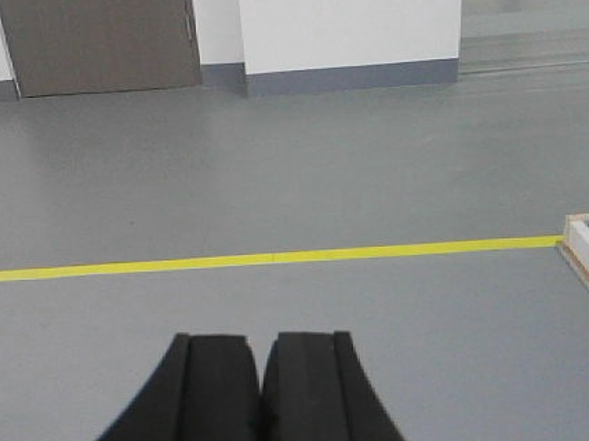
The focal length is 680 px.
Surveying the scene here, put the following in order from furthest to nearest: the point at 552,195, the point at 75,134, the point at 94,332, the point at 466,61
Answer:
1. the point at 466,61
2. the point at 75,134
3. the point at 552,195
4. the point at 94,332

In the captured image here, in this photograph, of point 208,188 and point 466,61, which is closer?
point 208,188

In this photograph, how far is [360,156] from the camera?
2362mm

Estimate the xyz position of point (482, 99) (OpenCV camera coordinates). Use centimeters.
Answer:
(74.8, -48.4, 275.5)

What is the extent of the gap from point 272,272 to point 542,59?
6.320 ft

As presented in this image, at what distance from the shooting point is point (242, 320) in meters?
1.575

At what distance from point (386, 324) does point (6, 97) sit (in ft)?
8.133

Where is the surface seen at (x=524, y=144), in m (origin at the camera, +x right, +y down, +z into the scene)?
(0.780, -0.261, 2.352)

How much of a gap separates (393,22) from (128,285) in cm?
173.6

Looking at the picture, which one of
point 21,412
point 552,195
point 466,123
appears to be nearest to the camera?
point 21,412

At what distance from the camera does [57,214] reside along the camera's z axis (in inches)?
83.71

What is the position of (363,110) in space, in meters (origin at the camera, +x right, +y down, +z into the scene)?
(0.278, -0.444, 2.753)

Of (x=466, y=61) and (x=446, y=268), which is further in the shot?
(x=466, y=61)

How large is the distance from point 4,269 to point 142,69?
5.195 ft

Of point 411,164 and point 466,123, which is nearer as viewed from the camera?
point 411,164

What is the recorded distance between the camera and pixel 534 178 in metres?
2.123

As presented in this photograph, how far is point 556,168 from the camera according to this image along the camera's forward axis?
2.173 meters

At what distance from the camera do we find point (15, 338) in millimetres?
1568

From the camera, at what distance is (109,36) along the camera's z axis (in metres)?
3.107

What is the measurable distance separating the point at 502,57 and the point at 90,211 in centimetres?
193.3

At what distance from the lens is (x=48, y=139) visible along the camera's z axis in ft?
8.913

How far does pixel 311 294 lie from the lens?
5.416 ft

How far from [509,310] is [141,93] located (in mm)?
2181
